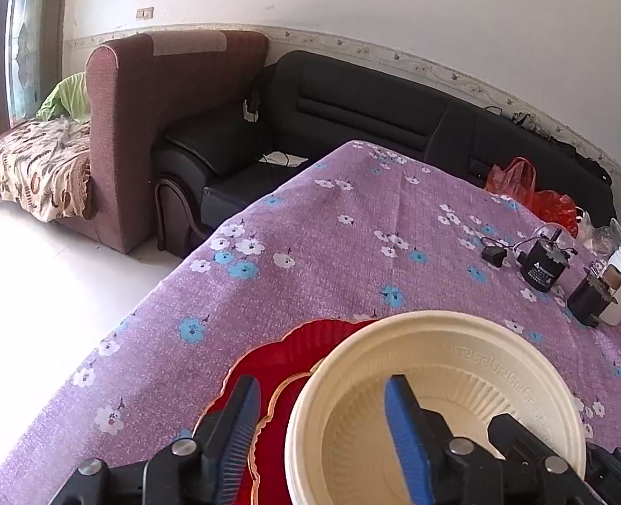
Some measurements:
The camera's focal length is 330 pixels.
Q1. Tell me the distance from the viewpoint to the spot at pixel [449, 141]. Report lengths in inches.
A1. 50.6 in

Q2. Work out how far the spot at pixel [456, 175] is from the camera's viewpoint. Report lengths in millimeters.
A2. 1296 mm

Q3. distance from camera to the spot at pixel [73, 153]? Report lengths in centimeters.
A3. 120.6 cm

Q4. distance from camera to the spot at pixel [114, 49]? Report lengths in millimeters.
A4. 778 mm

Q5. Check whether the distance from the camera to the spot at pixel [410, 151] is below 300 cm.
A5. yes

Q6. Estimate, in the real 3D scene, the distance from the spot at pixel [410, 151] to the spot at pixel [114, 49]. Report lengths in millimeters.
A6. 1220 mm

